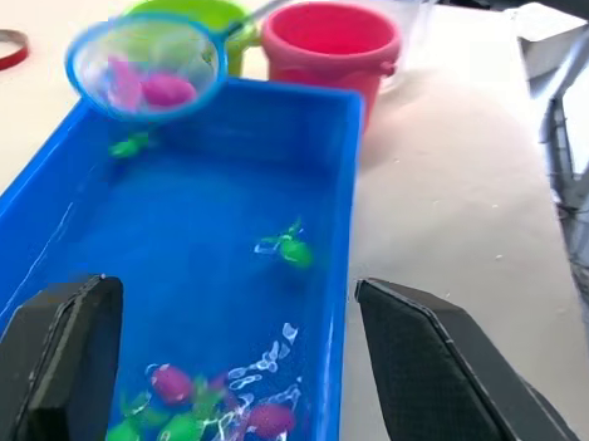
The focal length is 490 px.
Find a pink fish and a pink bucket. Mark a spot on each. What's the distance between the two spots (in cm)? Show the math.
Pink fish: pixel (171, 382), depth ≈ 25.2 cm
Pink bucket: pixel (356, 42), depth ≈ 43.2 cm
Difference across the image ≈ 29.4 cm
Depth difference = 43.2 − 25.2 = 18.0 cm
Straight-line distance = √(difference across the image² + depth difference²) = √(29.4² + 18.0²) = 34.5 cm
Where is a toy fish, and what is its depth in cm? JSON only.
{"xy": [294, 250], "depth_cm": 32.2}
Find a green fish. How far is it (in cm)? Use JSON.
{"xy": [180, 437], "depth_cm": 23.0}
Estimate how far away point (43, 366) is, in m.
0.062
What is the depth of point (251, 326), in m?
0.286
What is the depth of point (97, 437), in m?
0.071
